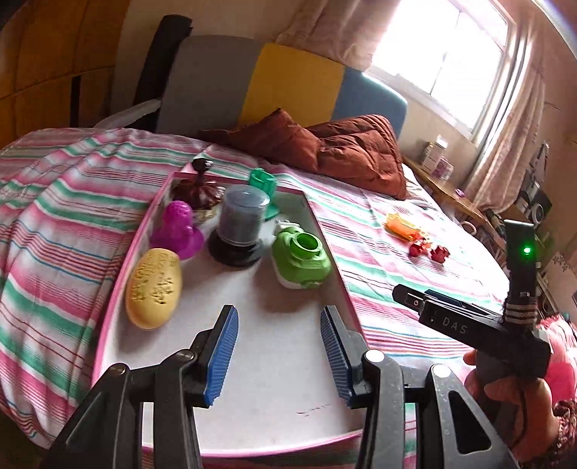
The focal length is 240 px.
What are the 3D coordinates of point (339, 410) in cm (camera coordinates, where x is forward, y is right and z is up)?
(13.9, 4.1, -13.2)

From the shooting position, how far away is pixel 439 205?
0.97 metres

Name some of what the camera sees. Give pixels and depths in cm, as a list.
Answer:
- pink-rimmed white tray [277, 371]: 15.4 cm

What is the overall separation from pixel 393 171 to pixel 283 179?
0.34 metres

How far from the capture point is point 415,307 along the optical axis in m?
0.19

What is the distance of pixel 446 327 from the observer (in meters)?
0.13

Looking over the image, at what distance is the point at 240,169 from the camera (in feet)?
1.32

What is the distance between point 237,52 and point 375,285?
1027 millimetres

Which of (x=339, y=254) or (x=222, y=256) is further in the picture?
(x=339, y=254)

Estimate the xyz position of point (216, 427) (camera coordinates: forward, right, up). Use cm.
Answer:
(10.8, -4.5, -12.3)

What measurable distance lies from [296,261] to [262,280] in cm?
4.1

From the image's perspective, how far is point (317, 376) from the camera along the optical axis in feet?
0.52

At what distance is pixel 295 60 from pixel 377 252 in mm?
911

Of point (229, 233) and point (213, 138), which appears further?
point (213, 138)

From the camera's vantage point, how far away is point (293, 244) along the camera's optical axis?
212 millimetres

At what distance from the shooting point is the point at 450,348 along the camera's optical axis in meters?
0.23

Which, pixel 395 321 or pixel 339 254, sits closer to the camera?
pixel 395 321

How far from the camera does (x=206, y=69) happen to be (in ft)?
2.56
